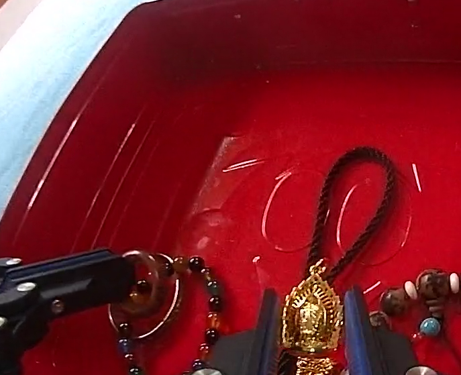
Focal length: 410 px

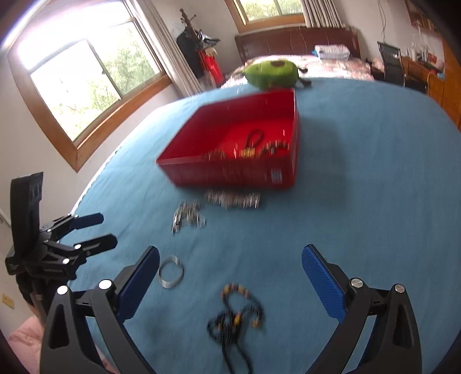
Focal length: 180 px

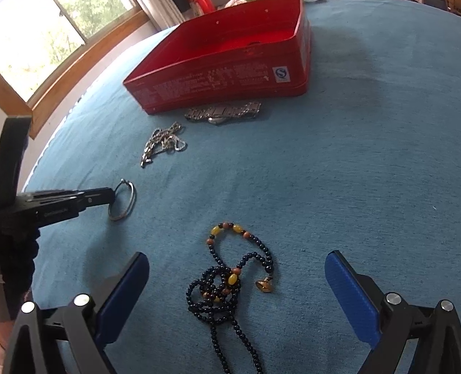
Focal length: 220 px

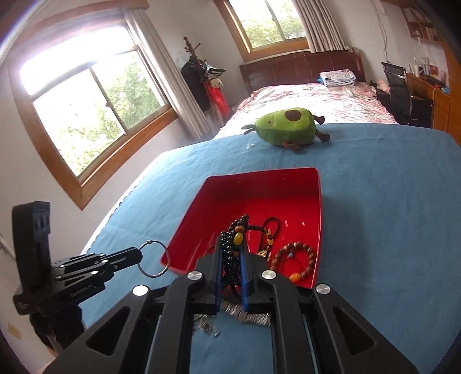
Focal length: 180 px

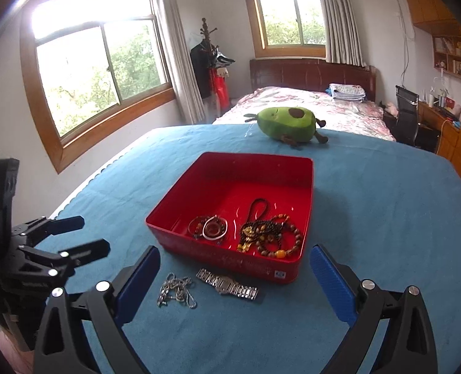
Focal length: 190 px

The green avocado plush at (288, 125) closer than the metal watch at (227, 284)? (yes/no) No
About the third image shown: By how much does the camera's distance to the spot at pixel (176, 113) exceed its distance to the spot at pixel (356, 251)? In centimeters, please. 16.0 centimetres
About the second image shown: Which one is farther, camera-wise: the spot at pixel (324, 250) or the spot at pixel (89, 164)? The spot at pixel (89, 164)
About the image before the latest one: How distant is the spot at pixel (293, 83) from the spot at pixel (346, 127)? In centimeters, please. 216.8 centimetres
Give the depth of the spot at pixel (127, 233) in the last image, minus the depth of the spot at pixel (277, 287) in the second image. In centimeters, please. 18.1 centimetres
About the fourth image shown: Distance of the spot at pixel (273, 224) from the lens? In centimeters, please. 33.2 centimetres
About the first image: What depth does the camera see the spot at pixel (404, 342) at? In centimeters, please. 8.7 centimetres
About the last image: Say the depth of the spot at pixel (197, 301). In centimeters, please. 23.4 centimetres
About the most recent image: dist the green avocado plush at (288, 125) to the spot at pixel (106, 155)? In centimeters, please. 144.2 centimetres
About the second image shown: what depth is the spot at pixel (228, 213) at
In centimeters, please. 27.1 centimetres
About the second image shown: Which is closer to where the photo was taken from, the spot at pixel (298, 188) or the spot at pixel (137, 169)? The spot at pixel (298, 188)
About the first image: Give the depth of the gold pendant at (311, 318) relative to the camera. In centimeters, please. 11.8 centimetres
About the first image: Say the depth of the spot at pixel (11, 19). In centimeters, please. 127.1 centimetres
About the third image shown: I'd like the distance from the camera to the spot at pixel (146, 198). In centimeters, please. 22.4 centimetres
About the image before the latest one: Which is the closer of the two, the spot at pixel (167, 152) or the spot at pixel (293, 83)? The spot at pixel (167, 152)
